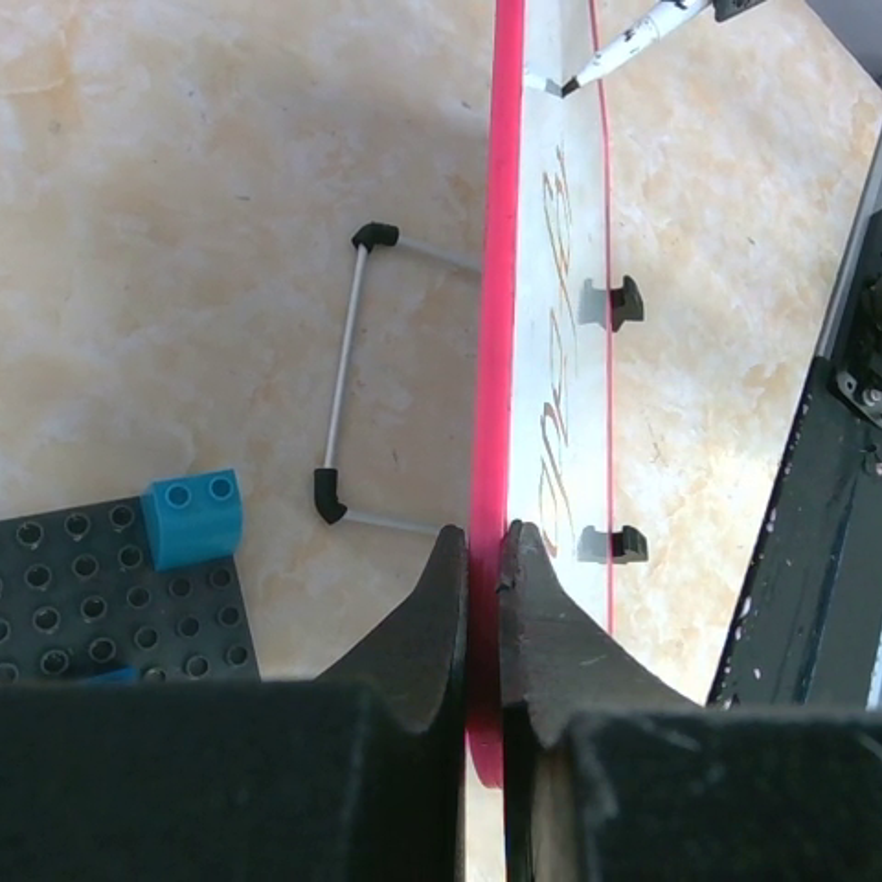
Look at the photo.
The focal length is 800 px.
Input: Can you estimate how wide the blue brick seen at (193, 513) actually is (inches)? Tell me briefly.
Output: 1.3 in, roughly.
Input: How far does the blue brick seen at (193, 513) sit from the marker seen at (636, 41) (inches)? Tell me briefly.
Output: Around 8.9 in.
